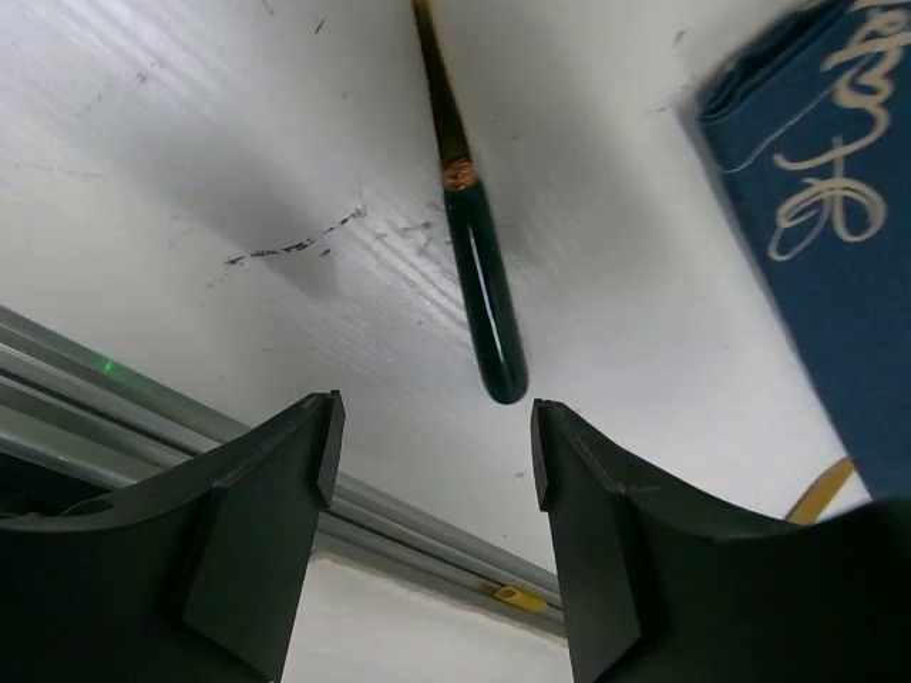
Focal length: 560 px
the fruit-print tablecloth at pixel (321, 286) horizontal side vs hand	Can't see any fruit-print tablecloth.
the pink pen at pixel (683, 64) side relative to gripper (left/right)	Can't see any pink pen.
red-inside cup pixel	No red-inside cup in this image.
pixel of the green-handled utensil	(484, 305)
